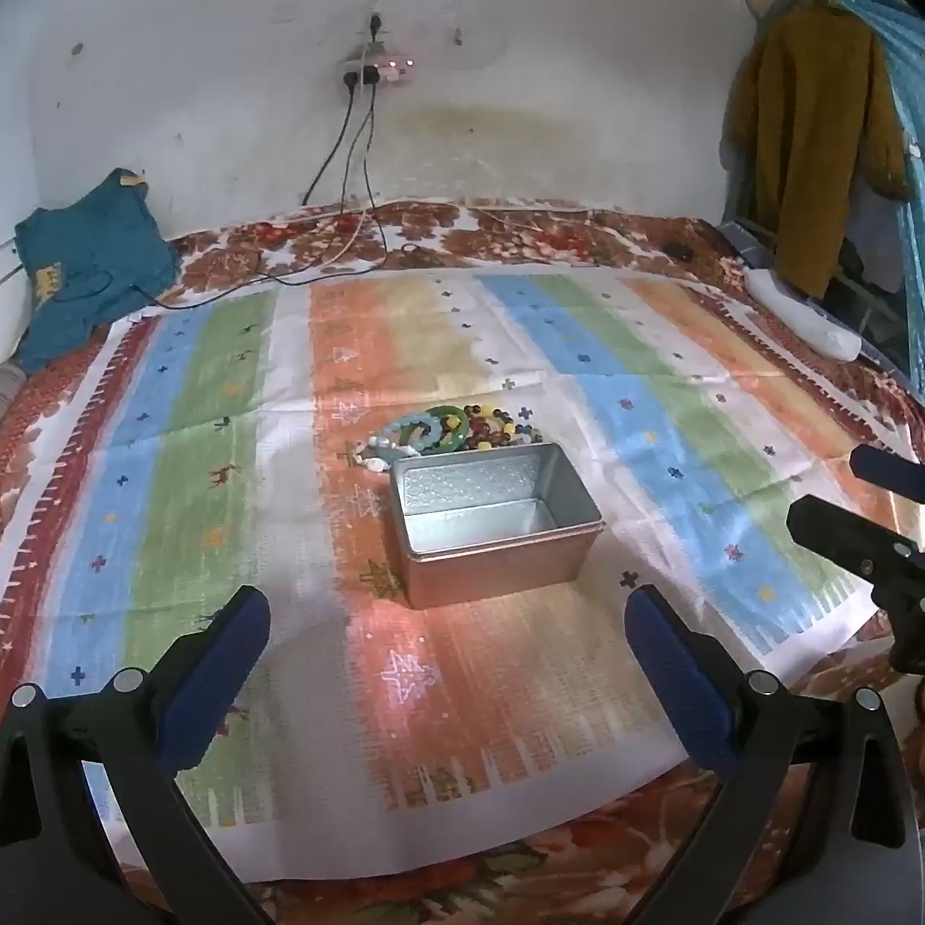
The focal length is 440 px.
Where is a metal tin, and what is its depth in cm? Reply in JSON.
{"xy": [509, 518], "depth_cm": 37.7}
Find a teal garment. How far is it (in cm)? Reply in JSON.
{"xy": [105, 248], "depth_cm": 67.5}
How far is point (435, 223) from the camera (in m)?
0.945
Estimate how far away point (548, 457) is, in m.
0.363
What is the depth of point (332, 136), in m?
0.830
